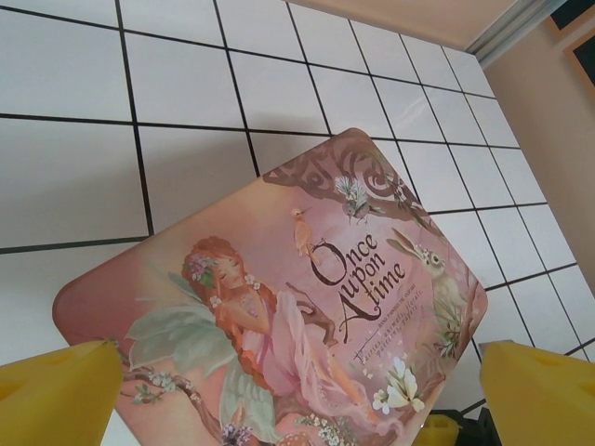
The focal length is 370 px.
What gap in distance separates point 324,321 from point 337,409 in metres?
0.05

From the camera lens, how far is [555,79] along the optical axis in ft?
1.99

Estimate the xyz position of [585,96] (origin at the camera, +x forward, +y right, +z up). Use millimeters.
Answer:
(573, 455, 203)

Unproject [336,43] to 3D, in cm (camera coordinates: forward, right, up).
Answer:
(47.4, 5.2, 23.6)

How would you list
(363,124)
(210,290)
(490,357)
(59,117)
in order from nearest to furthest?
(490,357) → (210,290) → (59,117) → (363,124)

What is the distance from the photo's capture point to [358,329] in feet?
0.73

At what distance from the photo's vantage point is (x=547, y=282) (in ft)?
1.61

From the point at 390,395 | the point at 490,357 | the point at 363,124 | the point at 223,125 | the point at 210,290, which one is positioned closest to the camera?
the point at 490,357

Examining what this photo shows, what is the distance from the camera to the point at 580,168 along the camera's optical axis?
57.9 cm

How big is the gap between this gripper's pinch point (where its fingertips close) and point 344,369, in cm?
12.6

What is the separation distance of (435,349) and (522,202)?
404mm

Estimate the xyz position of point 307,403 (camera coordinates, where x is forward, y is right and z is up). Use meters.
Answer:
(0.189, 0.006, -0.093)

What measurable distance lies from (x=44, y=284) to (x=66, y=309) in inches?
3.71

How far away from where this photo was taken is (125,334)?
0.533ft

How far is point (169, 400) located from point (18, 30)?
30.4cm

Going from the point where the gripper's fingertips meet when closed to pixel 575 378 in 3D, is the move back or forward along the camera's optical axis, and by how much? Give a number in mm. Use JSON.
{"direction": "back", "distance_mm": 23}

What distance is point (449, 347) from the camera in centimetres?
24.9

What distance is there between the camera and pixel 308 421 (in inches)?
7.33

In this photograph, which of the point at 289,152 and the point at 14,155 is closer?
the point at 14,155

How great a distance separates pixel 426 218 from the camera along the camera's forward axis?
11.38 inches

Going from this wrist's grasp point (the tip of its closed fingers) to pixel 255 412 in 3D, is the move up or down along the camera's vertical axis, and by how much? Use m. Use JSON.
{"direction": "down", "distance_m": 0.056}

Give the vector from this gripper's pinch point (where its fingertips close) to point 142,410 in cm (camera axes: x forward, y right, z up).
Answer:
(6.1, -6.6, -4.5)

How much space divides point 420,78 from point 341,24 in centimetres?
14.1

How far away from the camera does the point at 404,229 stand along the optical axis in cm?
27.4

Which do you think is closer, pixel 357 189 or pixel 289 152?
pixel 357 189

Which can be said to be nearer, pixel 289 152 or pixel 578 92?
pixel 289 152

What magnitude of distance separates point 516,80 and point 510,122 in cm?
7.6
